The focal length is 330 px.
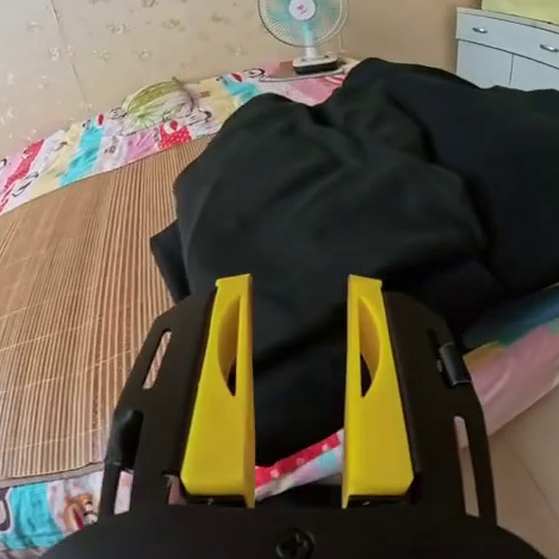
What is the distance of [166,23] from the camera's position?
125.4 cm

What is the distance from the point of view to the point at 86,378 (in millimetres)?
420

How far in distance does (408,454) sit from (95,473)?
407mm

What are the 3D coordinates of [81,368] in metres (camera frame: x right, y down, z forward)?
(-0.291, 0.129, 0.433)

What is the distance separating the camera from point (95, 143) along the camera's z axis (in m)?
1.148

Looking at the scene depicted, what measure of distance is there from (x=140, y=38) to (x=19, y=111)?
0.689m

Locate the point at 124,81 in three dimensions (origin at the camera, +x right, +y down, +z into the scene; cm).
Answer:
(-75.2, -95.2, 136.2)

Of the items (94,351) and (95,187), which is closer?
(94,351)

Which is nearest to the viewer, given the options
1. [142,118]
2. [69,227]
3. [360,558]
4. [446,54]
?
[360,558]

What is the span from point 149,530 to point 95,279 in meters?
0.614

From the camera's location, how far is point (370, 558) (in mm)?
41

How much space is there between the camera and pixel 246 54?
146.4 centimetres

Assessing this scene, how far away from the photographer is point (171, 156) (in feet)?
2.935

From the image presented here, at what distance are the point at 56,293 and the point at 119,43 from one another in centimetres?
135.8

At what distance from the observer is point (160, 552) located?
0.042m

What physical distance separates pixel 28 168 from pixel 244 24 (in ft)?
3.908

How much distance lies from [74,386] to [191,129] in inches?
35.17

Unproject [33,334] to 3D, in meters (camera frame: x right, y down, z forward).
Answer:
(-0.431, 0.093, 0.493)

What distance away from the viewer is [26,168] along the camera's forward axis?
1136 millimetres

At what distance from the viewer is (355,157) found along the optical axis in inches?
10.71

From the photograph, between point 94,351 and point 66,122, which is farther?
point 66,122

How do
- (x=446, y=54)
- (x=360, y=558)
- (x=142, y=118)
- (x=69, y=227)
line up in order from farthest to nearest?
(x=446, y=54)
(x=142, y=118)
(x=69, y=227)
(x=360, y=558)

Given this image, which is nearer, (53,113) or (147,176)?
(147,176)
